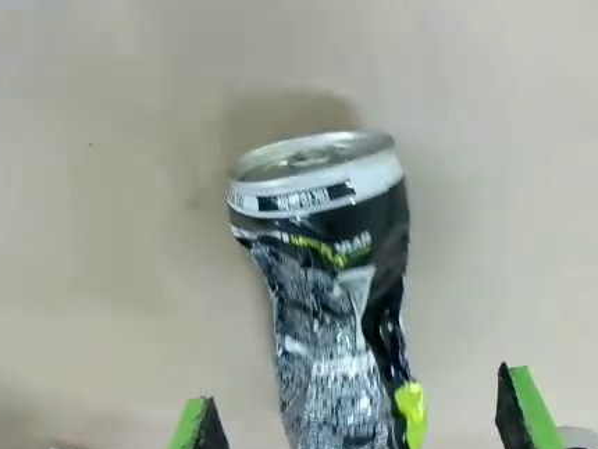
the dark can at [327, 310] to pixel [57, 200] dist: 108 millimeters
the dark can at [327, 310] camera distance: 155 millimeters
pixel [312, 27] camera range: 168 millimeters
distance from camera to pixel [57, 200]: 175 millimeters
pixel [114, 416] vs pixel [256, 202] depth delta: 74 millimeters
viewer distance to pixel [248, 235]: 158 millimeters
